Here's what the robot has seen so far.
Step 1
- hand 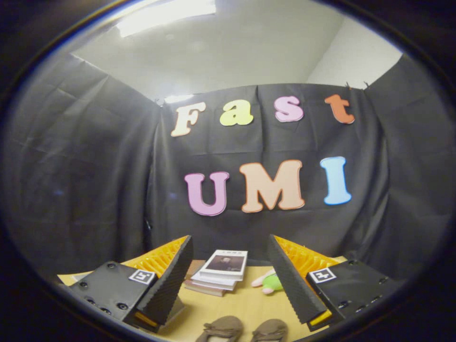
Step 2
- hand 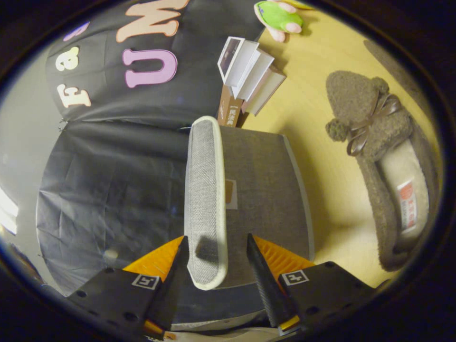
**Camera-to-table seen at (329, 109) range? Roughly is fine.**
195 mm

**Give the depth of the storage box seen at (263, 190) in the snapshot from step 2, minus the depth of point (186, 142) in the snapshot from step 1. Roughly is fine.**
-936 mm

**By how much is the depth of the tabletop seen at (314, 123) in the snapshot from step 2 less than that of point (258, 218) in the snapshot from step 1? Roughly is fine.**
633 mm

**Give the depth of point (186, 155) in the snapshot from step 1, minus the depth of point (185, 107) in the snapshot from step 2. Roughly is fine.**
217 mm

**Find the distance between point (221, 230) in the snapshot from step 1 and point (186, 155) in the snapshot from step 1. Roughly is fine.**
651 mm

